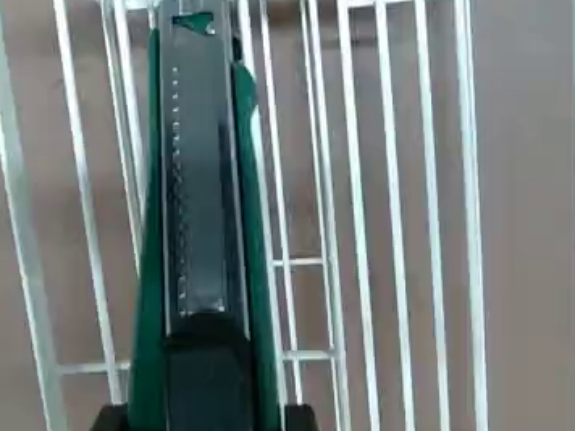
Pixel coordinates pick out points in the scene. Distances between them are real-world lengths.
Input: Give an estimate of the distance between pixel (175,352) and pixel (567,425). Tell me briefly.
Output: Close to 30.4 centimeters.
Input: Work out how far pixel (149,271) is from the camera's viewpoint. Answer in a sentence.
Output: That's 16.4 centimeters.
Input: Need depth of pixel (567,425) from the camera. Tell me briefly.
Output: Depth: 36.9 centimeters.
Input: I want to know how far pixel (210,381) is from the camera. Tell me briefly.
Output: 14.2 centimeters, roughly.
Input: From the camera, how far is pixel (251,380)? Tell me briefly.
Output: About 14.4 centimeters from the camera.
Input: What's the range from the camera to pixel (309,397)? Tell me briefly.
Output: Maybe 36.8 centimeters.
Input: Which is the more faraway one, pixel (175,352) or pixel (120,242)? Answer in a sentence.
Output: It's pixel (120,242).
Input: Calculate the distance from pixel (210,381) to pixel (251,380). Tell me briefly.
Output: Approximately 0.9 centimeters.
